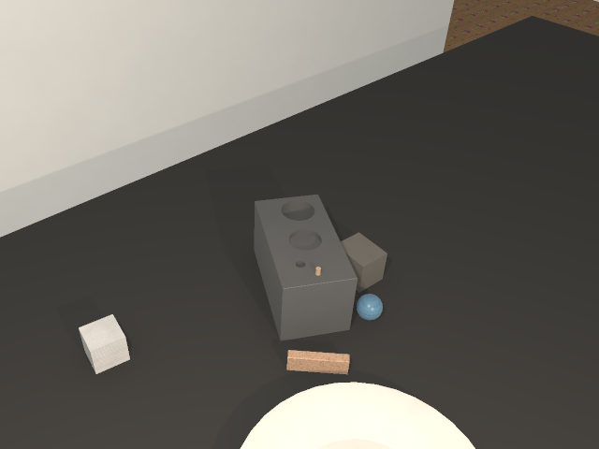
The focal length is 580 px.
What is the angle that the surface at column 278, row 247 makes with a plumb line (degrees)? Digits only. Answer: 90
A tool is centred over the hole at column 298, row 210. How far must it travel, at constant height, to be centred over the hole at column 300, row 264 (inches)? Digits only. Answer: 3.3
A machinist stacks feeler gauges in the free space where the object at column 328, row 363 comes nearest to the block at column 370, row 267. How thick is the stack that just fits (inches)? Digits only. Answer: 4.0
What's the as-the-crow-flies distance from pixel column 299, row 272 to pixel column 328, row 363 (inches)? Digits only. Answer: 3.4
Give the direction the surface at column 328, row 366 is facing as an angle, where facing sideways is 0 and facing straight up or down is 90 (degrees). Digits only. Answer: 0
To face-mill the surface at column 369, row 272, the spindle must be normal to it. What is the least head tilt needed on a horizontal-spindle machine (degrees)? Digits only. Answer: 0
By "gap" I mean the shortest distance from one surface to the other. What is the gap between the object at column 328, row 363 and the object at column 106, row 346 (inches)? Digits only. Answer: 5.8
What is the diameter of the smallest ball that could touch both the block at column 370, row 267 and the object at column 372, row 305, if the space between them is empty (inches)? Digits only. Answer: 0.8
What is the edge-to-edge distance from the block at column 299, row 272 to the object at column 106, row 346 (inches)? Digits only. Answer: 5.6
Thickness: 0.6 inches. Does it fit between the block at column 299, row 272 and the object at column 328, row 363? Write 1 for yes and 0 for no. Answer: 1
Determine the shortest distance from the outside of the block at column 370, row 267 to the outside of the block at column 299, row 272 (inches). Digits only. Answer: 0.3
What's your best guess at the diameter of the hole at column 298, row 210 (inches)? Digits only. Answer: 1.4
